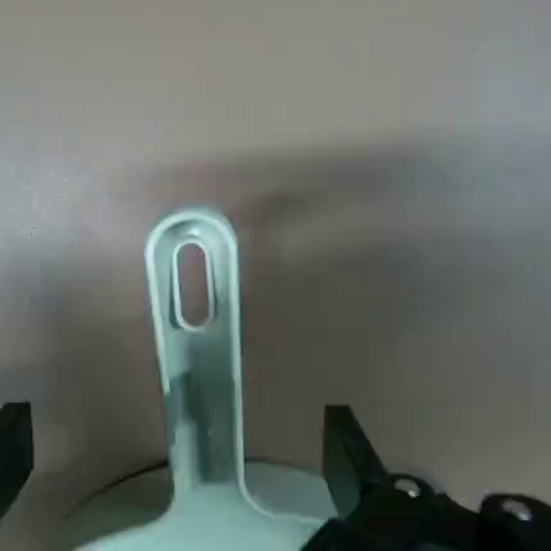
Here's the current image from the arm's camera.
TCP approach distance the dustpan at pixel 201,359	37 millimetres
fingertip centering move for the dustpan at pixel 201,359	right: 6 millimetres, up: 4 millimetres
